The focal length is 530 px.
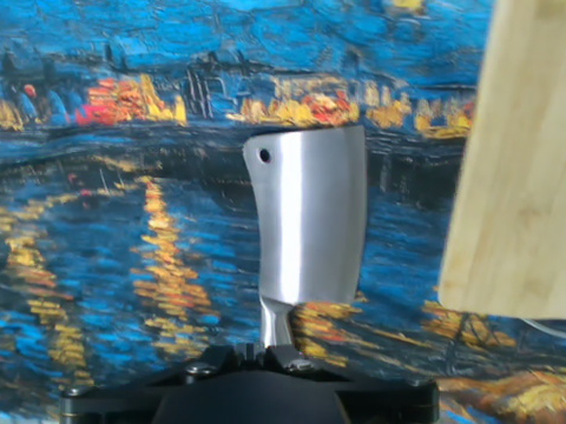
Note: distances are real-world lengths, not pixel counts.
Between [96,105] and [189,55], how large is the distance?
82 mm

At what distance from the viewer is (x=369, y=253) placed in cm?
43.1

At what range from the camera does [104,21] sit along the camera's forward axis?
0.34 m

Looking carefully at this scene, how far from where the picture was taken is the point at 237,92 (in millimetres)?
357

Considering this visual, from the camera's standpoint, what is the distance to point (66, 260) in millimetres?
489

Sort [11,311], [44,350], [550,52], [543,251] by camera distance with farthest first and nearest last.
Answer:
[44,350] > [11,311] > [543,251] > [550,52]

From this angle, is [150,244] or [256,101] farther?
[150,244]

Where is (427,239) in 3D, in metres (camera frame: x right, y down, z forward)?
(0.111, 0.021, 0.414)

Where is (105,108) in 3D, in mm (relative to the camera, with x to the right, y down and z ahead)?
(-126, -74, 375)

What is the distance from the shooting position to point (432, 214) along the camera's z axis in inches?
15.72

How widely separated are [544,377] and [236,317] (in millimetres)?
285

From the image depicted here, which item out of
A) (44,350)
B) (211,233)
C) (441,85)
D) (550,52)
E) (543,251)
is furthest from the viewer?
(44,350)

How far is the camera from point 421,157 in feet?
1.21

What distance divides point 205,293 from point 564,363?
323 mm

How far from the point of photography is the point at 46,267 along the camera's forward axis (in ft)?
1.64

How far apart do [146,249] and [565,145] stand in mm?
329

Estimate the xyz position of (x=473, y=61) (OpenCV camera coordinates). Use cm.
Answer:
(11.4, -9.0, 32.4)

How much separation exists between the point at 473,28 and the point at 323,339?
0.31m

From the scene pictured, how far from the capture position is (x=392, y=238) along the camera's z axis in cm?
41.9

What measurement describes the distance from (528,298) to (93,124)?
352 millimetres

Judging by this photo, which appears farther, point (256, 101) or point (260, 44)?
point (256, 101)

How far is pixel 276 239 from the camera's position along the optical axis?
42.8cm

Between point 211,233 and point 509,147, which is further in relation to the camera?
point 211,233
